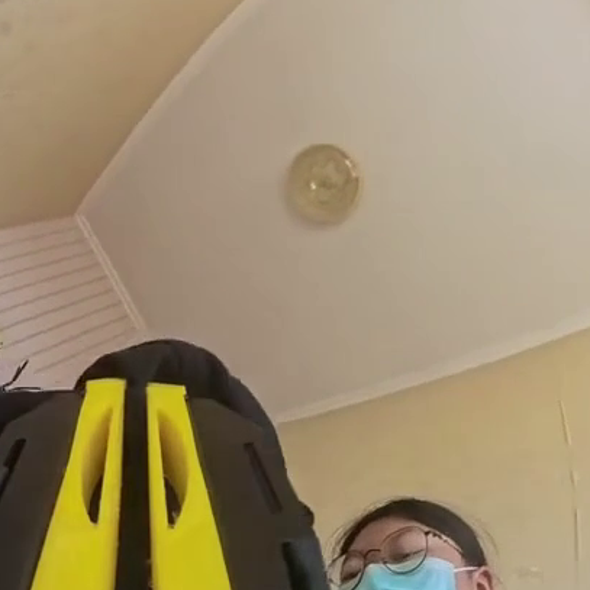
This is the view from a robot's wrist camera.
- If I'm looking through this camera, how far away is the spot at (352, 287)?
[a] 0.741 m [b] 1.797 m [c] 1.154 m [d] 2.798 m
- d
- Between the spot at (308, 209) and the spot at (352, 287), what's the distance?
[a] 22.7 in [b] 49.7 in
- a
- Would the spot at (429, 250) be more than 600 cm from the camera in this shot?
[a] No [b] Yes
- a
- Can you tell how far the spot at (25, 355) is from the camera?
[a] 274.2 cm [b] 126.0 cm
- a
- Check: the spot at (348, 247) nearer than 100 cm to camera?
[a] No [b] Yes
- a
